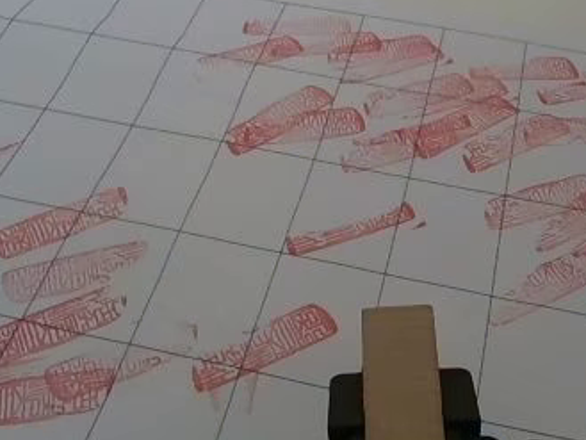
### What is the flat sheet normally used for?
Writing, drawing or printing on

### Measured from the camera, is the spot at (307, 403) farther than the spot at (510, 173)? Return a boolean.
false

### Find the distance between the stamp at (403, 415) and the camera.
roughly 0.156 m

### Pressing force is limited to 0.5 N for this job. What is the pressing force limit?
0.5 N

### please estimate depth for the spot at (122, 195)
roughly 0.238 m

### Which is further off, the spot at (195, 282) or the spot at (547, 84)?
the spot at (547, 84)

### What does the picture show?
A pale surface ruled with a dark grid has many red, patterned stamp-like marks on it, with a tan wooden piece and black parts at the bottom edge.

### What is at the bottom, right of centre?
It is a tan wooden block with black parts on either side.

